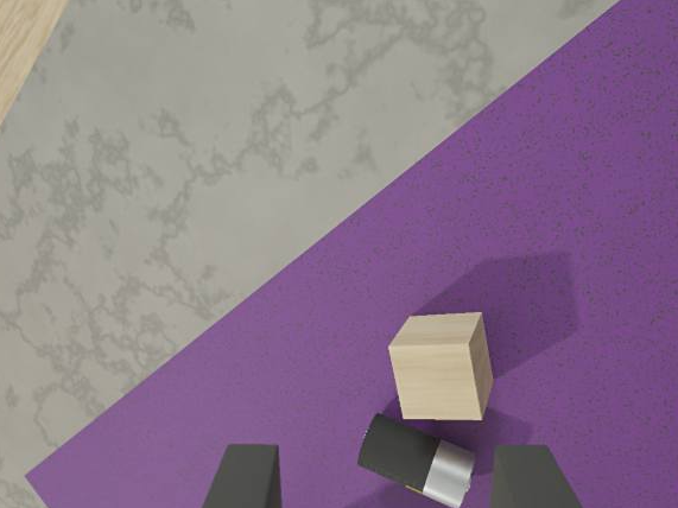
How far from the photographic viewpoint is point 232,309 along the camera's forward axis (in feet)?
0.992

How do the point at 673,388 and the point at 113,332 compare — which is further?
the point at 113,332

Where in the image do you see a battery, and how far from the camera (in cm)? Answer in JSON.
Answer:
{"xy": [417, 461], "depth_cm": 25.6}

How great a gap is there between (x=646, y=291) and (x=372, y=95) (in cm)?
13.6

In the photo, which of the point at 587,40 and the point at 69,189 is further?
the point at 69,189

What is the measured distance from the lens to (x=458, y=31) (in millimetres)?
220

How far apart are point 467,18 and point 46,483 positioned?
411 mm

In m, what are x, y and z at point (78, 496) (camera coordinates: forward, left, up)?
(0.400, 0.181, -0.169)

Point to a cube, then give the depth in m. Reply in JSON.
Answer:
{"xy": [442, 367], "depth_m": 0.227}

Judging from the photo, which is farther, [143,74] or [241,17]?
[143,74]

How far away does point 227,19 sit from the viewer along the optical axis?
256mm

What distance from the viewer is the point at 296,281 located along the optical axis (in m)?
0.281

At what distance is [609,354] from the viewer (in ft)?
0.764

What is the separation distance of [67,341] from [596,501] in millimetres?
310

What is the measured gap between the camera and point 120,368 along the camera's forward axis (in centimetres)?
34.8

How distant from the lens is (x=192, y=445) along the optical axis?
1.123 ft

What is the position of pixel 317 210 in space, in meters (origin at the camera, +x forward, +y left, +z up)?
(0.266, 0.010, 0.020)

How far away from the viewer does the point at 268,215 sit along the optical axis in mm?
277

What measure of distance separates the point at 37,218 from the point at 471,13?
0.271 m
